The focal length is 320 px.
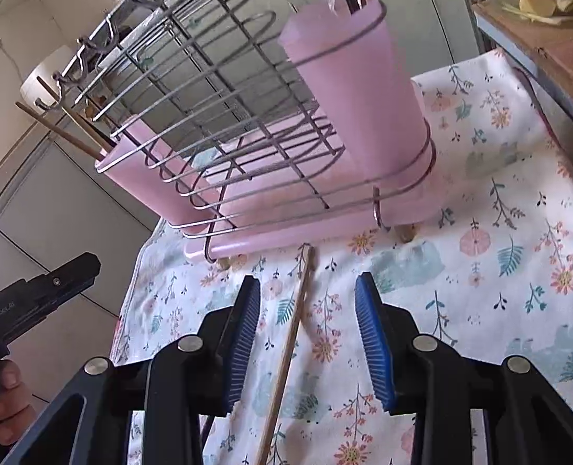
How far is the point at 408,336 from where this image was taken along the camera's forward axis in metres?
0.085

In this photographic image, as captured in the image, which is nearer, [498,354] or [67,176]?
[498,354]

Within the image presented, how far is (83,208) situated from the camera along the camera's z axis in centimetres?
91.3

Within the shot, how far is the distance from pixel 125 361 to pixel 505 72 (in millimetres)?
534

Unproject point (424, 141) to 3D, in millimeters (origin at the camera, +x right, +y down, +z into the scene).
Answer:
(90, -59, 192)

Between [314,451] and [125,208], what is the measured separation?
3.620 feet

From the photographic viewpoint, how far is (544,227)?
0.571 ft

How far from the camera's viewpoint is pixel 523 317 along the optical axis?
0.507ft

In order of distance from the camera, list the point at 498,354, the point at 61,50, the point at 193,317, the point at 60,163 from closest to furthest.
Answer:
the point at 498,354
the point at 193,317
the point at 60,163
the point at 61,50

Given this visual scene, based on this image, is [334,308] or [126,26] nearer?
[334,308]

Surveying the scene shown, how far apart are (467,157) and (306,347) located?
0.206 meters

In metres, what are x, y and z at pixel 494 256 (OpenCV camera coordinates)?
(0.141, 0.020, 0.188)

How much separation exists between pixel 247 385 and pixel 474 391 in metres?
0.213

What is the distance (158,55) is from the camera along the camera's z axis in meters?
0.952

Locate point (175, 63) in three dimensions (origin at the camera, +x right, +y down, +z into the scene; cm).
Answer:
(-40.2, -58.4, 97.9)

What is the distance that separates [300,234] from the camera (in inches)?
10.39

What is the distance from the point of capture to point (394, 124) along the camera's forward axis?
17.4 cm

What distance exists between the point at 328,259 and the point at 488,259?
0.129 metres

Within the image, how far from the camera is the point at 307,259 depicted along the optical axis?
27.7 cm

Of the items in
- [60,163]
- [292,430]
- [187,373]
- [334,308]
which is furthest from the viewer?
[60,163]

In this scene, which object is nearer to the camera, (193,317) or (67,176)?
(193,317)

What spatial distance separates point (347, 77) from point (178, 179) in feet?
0.622

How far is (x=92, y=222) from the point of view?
3.072 feet
